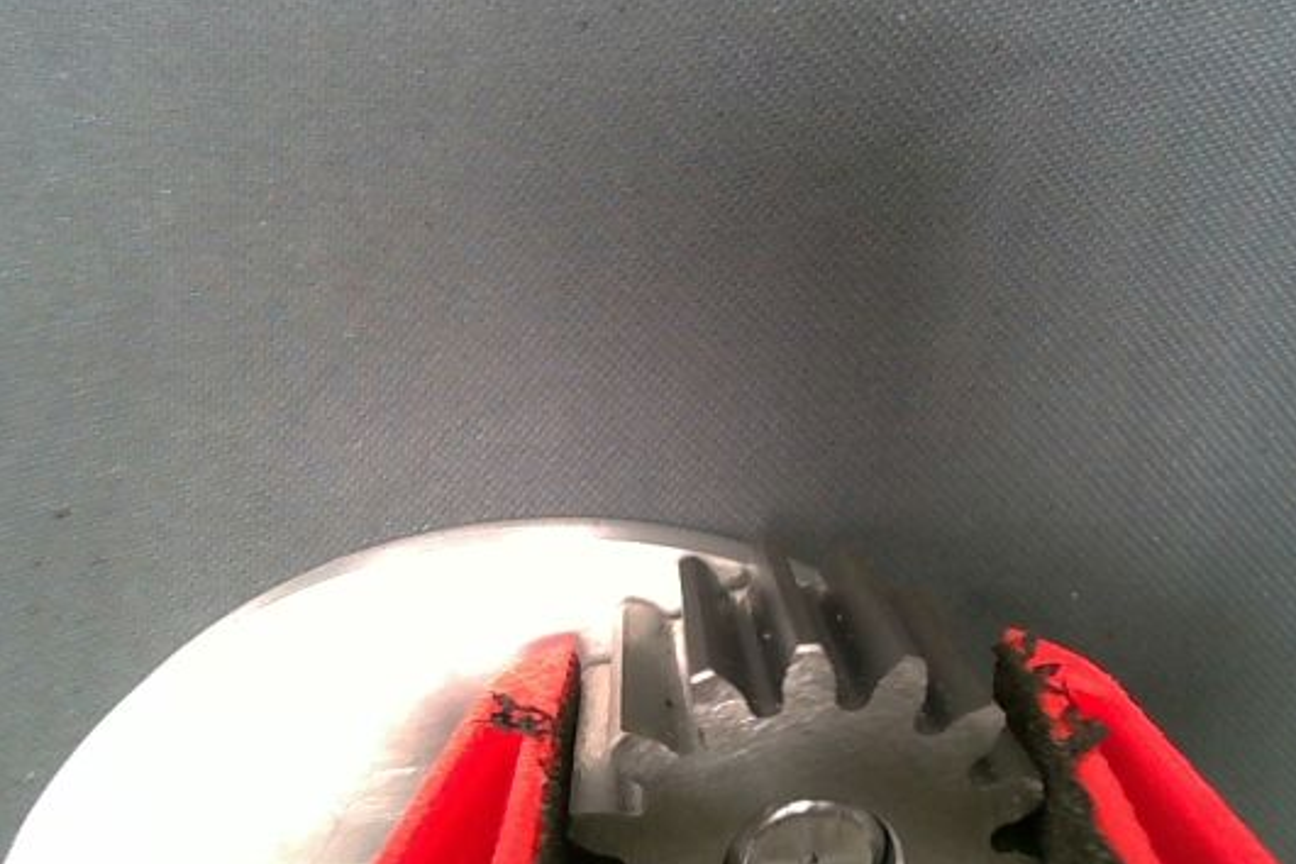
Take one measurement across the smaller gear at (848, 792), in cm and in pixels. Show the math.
Real size ≈ 3.9 cm
Edges: (577, 792), (1040, 792)
Size in the image = 1040 - 577 = 463 px
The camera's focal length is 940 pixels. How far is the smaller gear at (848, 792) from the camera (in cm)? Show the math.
Depth = focal length × real size / size in the image = 940 × 3.9 / 463 = 7.9 cm
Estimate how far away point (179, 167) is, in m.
0.096
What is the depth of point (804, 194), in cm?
10.3
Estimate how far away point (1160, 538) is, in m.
0.116
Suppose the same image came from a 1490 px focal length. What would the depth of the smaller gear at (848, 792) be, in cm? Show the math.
Depth = focal length × real size / size in the image = 1490 × 3.9 / 463 = 12.6 cm
